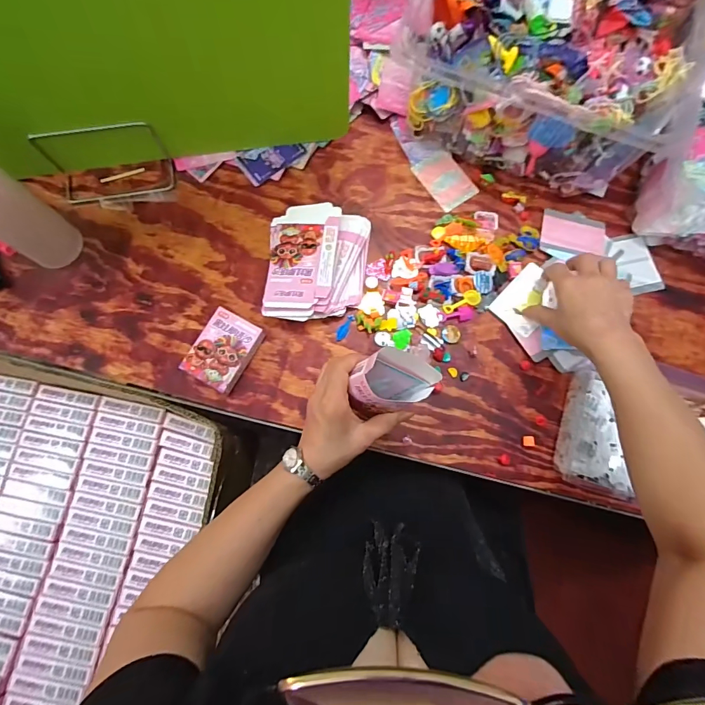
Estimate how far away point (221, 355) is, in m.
0.489
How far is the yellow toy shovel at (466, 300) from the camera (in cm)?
52.5
